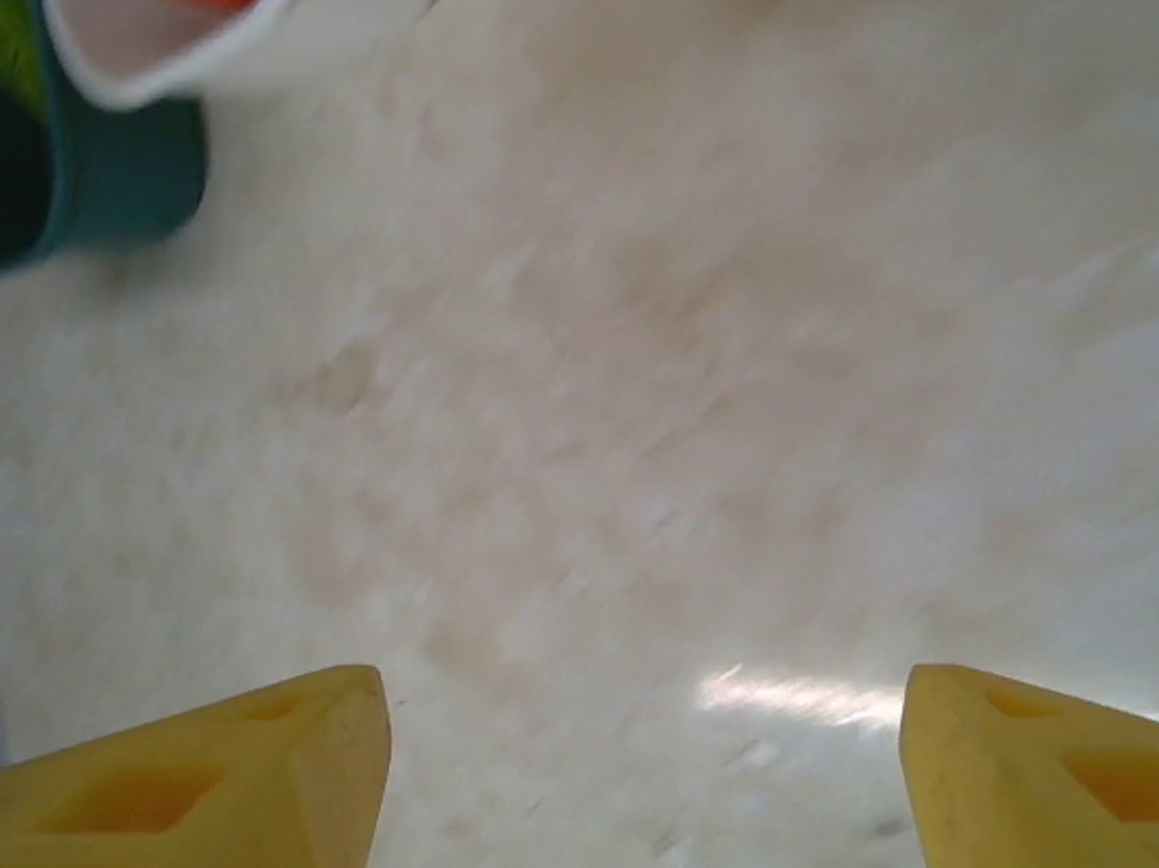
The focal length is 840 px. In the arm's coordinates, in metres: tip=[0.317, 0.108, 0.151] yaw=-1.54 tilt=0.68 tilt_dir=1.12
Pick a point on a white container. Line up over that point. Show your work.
White container: pixel (279, 18)
Going straight down, the gripper lands at: (974, 460)
Offset right in the picture: about -0.178 m
Offset up in the picture: about 0.117 m
Picture right, in the arm's axes = (cos(yaw), sin(yaw)) = (cos(-1.54), sin(-1.54)) = (0.031, -1.000)
Picture up, in the arm's axes = (-sin(yaw), cos(yaw)) = (1.000, 0.031)
Move = offset right * picture right + offset up * picture up = -0.178 * (0.031, -1.000) + 0.117 * (1.000, 0.031) = (0.111, 0.182) m
Goal = tip + move = (0.317, 0.108) + (0.111, 0.182) = (0.428, 0.290) m
Length of the move = sqrt(0.111^2 + 0.182^2) = 0.213 m
Lined up already (within 0.02 m)? 0.213 >= 0.02, so no
